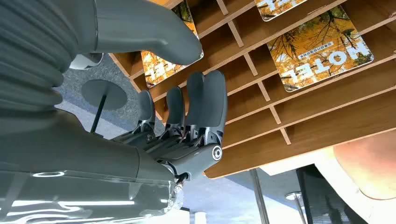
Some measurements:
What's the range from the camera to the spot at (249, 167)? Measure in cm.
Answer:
That's 16.7 cm.
